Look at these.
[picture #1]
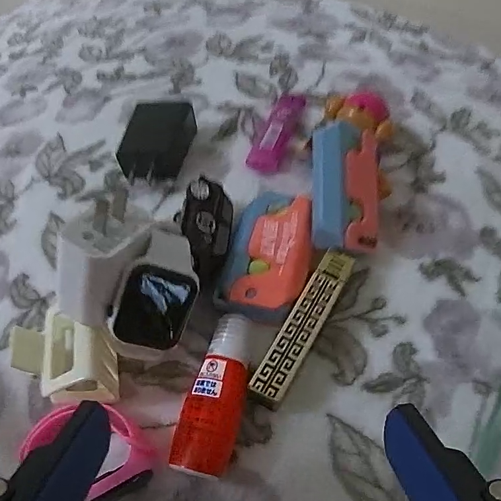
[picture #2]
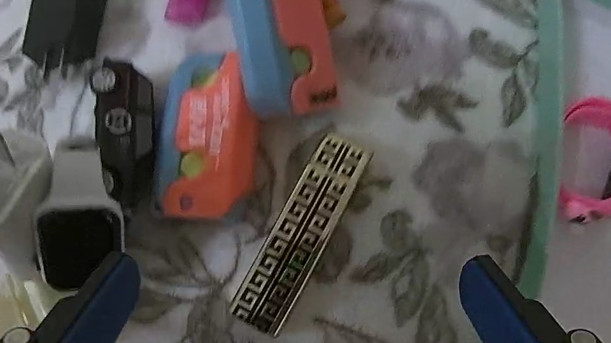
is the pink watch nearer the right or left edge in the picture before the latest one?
left
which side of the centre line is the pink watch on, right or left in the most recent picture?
right
